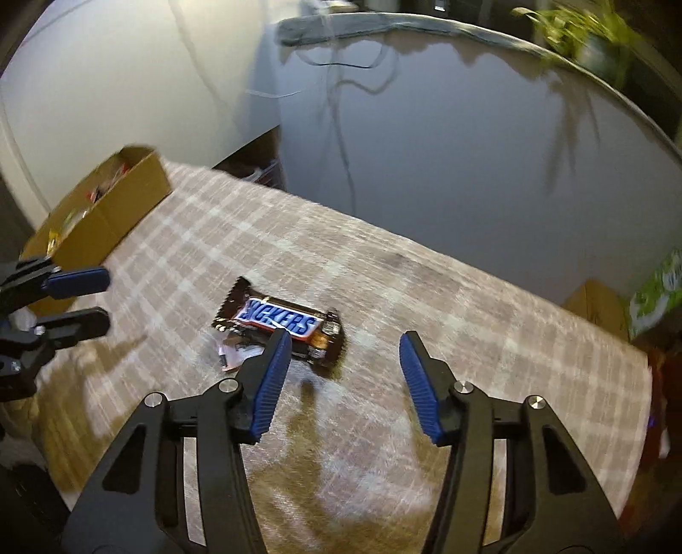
[request] How much more distant than the spot at (x=397, y=449) is the spot at (x=203, y=264)? Report lengths in m. Just the number.
[reply] 0.085
[request] How much more distant than the spot at (x=368, y=494) is the spot at (x=222, y=238)? Report lengths in m. Just the number.
[reply] 0.118
[request] How far from the camera would you say the spot at (x=241, y=217) is? Report lengths in m. Just the number.
[reply] 0.238
[request] If I'm looking through this camera, how far away is the spot at (x=303, y=239)? Report lengths in m. Just the number.
[reply] 0.217
[request] Range to the spot at (x=186, y=236)? Report lengths in m. Just the number.
[reply] 0.228
[request] Say how far the spot at (x=203, y=264) is from the spot at (x=222, y=238). Report lengths in m. Just the number.
[reply] 0.031
[request] Measure the spot at (x=186, y=236) to the spot at (x=397, y=449), straight line. Report lengths in m. Just the number.
[reply] 0.254
